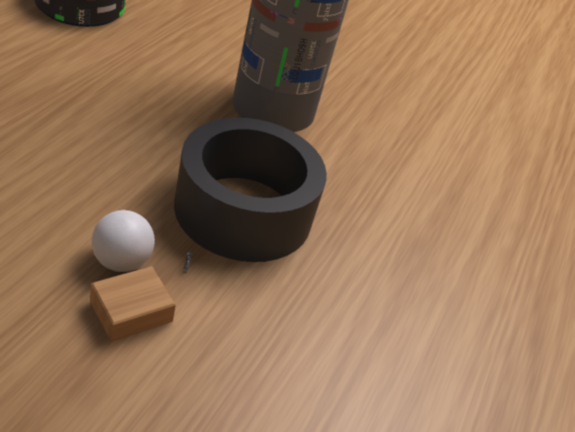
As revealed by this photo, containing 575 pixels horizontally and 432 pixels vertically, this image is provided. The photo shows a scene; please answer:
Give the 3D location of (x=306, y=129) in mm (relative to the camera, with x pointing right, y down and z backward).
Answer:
(17, -76, -652)

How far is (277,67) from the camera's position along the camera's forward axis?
23.50 inches

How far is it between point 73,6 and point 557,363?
50.9 cm

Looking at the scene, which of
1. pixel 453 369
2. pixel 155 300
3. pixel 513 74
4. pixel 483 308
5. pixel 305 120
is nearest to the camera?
pixel 155 300

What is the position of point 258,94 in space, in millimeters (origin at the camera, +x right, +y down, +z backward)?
(-24, -102, -618)

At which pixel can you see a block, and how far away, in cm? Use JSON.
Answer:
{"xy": [131, 303], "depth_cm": 44.5}

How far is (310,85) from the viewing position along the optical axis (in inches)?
24.21

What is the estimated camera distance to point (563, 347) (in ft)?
1.714

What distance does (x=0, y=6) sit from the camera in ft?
2.265

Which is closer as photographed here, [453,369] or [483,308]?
[453,369]

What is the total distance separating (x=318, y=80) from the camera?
618 millimetres

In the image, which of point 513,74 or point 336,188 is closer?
point 336,188

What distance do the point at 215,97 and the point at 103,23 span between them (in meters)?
0.140

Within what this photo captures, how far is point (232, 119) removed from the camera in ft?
1.822

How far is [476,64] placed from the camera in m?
0.812

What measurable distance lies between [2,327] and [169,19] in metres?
0.405

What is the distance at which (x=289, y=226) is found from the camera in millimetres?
506

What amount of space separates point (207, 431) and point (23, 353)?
11.5 centimetres
